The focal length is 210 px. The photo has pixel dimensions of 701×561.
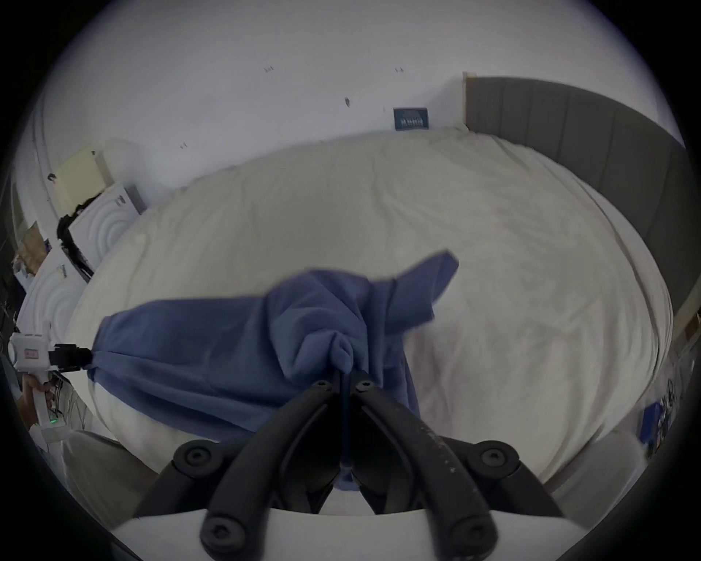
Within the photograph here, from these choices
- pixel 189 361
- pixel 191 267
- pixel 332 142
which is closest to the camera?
pixel 189 361

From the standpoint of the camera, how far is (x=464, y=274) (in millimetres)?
190

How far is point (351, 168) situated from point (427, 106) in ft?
2.604

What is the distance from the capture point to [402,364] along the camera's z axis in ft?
0.448

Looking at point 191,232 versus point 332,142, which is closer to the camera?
point 191,232

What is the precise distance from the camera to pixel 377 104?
0.758 m

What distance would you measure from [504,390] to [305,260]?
239 millimetres

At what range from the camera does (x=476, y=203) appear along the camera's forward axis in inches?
10.38

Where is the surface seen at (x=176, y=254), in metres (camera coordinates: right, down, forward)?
(-0.356, -0.054, 0.325)

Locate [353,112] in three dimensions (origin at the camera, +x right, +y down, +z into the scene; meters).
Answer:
(0.014, -0.817, 0.791)

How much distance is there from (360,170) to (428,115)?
2.608 ft

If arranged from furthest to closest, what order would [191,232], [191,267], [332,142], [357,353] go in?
[332,142] → [191,232] → [191,267] → [357,353]

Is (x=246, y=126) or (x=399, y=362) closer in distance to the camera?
(x=399, y=362)

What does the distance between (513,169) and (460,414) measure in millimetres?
495

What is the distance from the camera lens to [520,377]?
11.5 centimetres

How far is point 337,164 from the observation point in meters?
0.462

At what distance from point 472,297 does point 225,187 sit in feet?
2.379

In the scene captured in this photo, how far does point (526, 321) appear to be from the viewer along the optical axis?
0.142 meters

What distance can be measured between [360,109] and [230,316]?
1.059 meters

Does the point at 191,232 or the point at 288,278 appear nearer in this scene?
the point at 288,278

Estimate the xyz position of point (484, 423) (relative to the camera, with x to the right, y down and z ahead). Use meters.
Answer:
(0.094, 0.100, 0.103)

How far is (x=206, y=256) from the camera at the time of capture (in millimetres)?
293

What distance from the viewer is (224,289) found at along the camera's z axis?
0.235m
